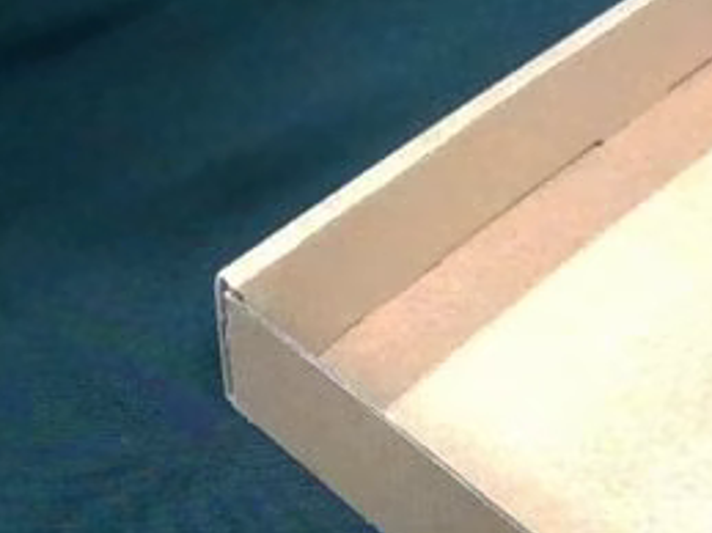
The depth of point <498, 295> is 26.9 centimetres.
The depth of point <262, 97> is 32.0 centimetres.
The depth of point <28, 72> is 32.3 centimetres.
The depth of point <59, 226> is 27.9 centimetres.
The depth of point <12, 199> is 28.5 centimetres.
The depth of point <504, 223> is 28.6 centimetres.
